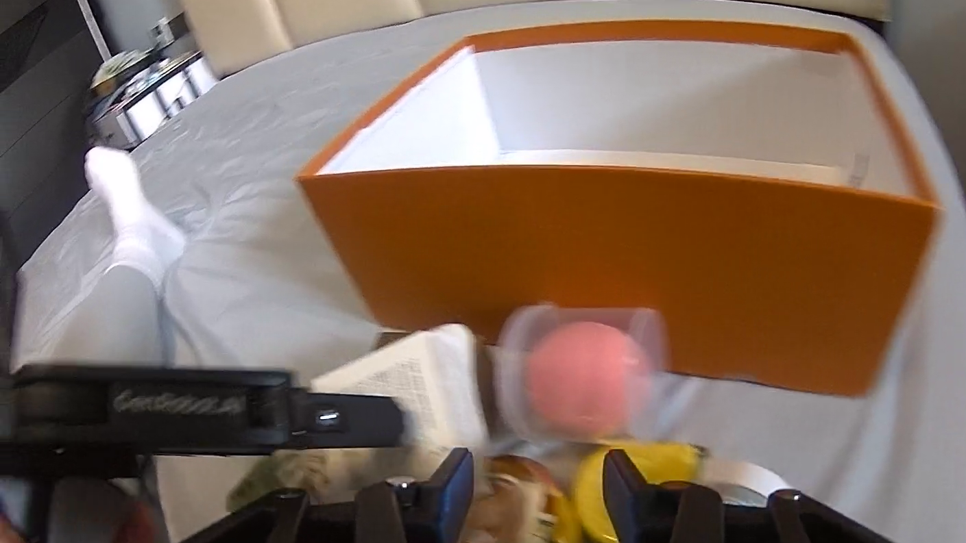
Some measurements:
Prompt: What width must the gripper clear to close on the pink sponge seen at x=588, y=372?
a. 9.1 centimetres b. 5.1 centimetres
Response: b. 5.1 centimetres

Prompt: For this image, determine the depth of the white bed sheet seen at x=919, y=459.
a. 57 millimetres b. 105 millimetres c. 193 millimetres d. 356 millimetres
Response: c. 193 millimetres

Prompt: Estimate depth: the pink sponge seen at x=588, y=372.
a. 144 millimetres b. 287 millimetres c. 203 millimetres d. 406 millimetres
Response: c. 203 millimetres

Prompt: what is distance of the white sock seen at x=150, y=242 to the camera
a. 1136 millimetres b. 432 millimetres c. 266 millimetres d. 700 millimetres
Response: b. 432 millimetres

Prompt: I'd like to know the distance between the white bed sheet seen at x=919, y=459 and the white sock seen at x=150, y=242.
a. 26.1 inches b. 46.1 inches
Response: a. 26.1 inches

